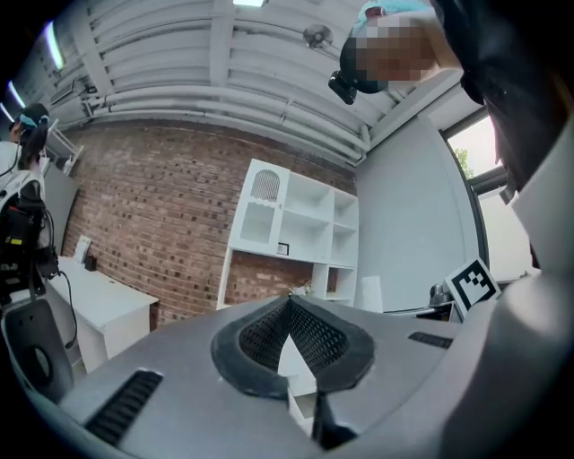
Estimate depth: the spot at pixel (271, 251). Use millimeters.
About 834 millimetres.

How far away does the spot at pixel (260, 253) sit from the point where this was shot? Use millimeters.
About 855 millimetres.

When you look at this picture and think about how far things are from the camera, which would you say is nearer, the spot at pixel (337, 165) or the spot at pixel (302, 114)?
The spot at pixel (302, 114).

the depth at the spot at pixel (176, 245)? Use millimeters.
About 915 millimetres.

